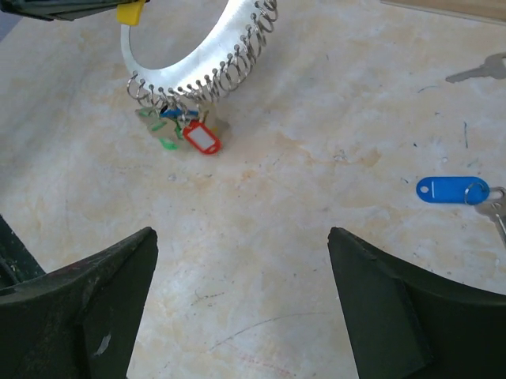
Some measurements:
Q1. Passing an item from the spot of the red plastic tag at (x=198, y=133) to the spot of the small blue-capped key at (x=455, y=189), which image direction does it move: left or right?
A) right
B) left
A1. A

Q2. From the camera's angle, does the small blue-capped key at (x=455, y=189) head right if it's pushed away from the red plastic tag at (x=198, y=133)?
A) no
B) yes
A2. B

